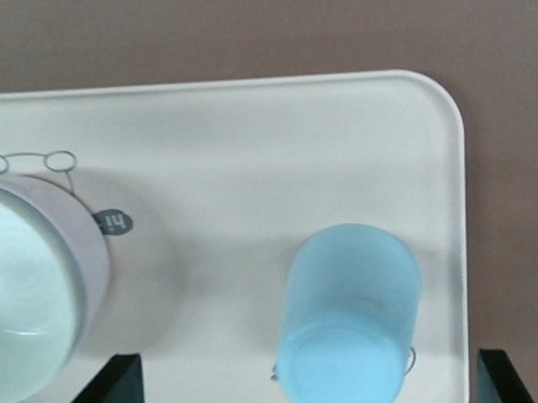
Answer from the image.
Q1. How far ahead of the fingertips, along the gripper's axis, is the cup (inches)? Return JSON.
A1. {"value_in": 2.4}

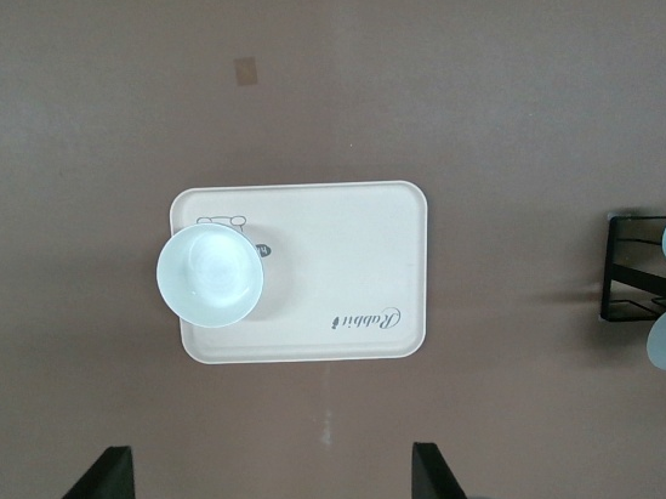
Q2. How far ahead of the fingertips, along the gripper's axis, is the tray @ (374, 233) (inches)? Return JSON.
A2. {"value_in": 16.3}

